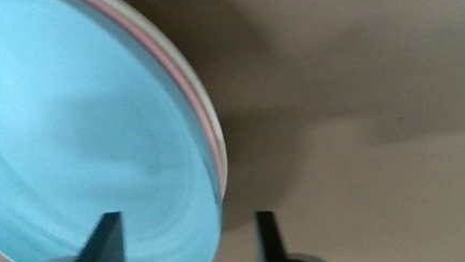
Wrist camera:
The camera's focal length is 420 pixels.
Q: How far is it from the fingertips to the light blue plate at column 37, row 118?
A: around 4.2in
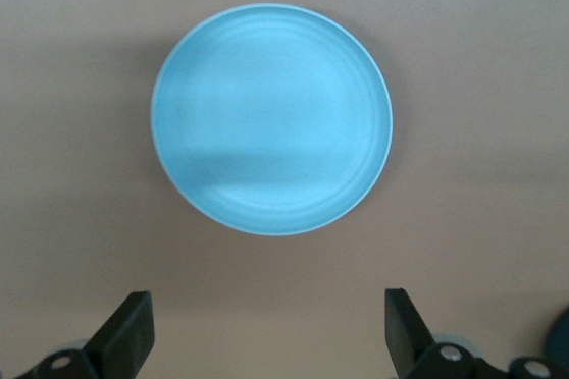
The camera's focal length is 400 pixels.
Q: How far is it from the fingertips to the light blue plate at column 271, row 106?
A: around 7.9in
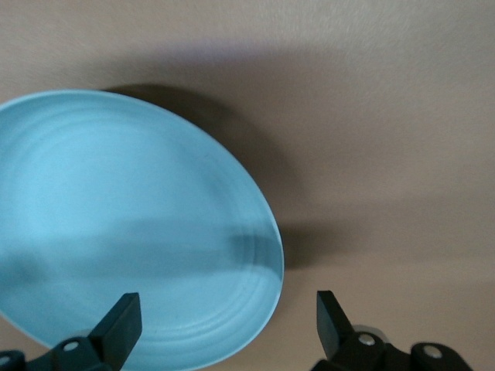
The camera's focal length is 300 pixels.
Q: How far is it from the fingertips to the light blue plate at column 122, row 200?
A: around 3.4in
